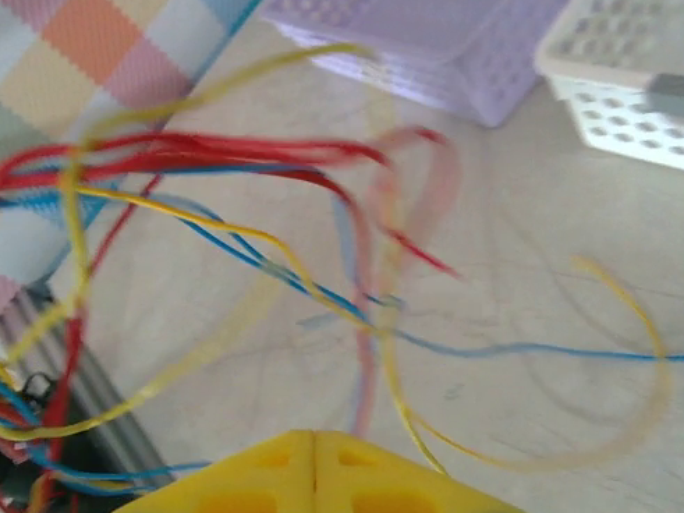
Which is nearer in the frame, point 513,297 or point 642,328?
point 642,328

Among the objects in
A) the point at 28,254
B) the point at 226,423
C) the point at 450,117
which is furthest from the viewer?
the point at 28,254

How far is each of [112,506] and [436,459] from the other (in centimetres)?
26.4

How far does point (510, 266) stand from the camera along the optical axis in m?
0.335

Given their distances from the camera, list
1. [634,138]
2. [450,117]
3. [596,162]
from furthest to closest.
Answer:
[450,117] > [596,162] > [634,138]

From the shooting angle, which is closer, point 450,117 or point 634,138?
point 634,138

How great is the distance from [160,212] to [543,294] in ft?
1.350

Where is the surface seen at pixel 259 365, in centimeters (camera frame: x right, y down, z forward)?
(-6.1, 8.1, 40.1)

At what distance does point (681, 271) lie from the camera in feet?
0.934

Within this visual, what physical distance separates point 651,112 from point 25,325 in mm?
648

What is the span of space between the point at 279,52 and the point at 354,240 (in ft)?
1.002

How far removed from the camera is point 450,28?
1.536 ft

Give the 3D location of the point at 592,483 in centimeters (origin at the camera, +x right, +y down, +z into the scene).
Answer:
(11.6, 10.5, 26.0)

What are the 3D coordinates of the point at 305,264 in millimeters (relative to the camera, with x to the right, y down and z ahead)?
(-29, 6, 426)

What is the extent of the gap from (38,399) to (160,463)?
6.66 inches

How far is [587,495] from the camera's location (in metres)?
0.259

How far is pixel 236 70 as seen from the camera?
25.40 inches

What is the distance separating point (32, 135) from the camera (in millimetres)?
625

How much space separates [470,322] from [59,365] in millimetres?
428

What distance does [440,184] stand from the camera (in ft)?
1.291

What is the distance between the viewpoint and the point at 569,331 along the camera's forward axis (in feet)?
0.981

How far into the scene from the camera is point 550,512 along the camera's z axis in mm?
263

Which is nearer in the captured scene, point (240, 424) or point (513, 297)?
point (513, 297)
